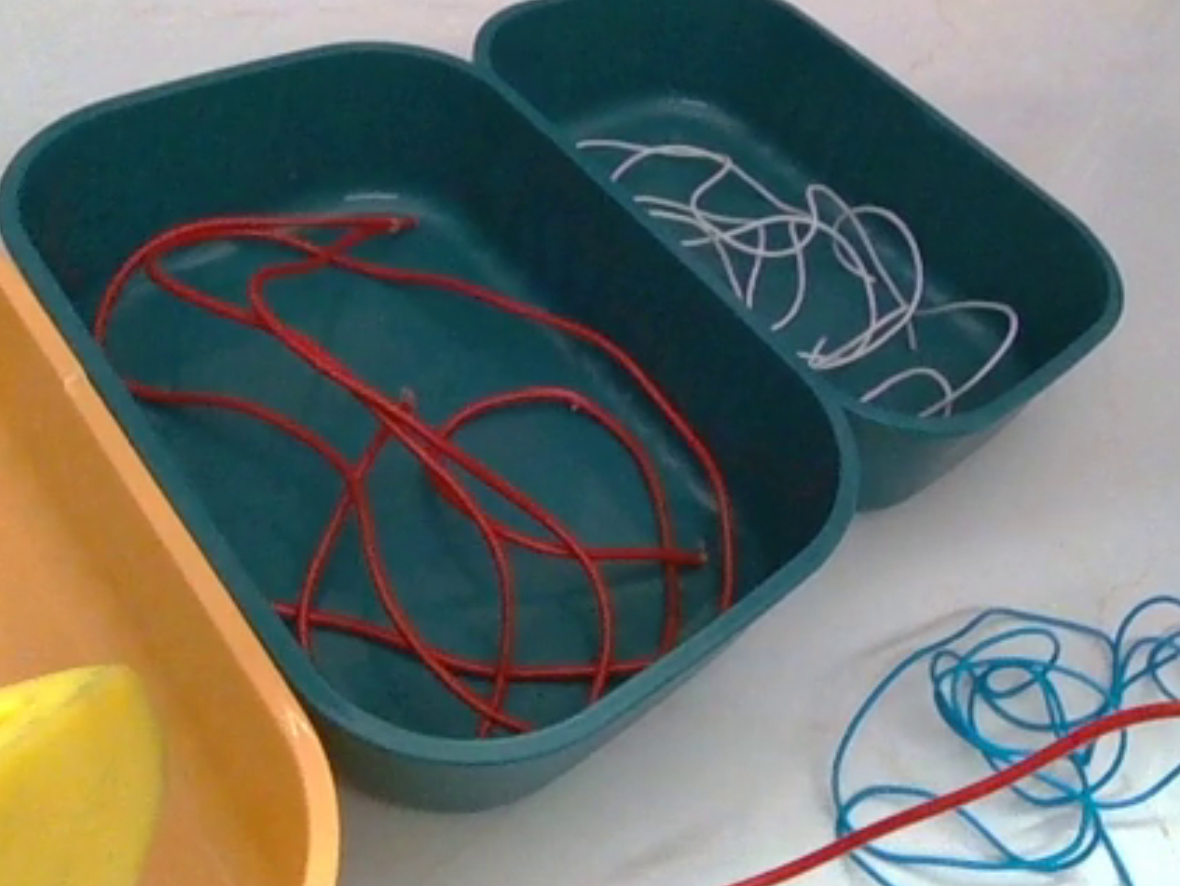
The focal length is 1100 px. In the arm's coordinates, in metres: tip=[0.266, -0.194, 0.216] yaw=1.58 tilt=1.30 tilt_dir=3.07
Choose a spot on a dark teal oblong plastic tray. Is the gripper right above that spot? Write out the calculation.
Dark teal oblong plastic tray: at (331, 129)
Going straight down, the gripper lands: below the picture
Offset right in the picture ≈ -0.091 m
Offset up in the picture ≈ 0.287 m
Picture right, in the arm's axes = (cos(yaw), sin(yaw)) = (cos(1.58), sin(1.58)) = (-0.009, 1.000)
Picture up, in the arm's axes = (-sin(yaw), cos(yaw)) = (-1.000, -0.009)
Move = offset right · picture right + offset up · picture up = -0.091 · (-0.009, 1.000) + 0.287 · (-1.000, -0.009) = (-0.286, -0.094) m
New position = tip + move = (0.266, -0.194) + (-0.286, -0.094) = (-0.020, -0.288) m
Length of the move = √((-0.286)² + (-0.094)²) = 0.301 m
Lined up (within 0.02 m)? 0.301 ≥ 0.02, so no
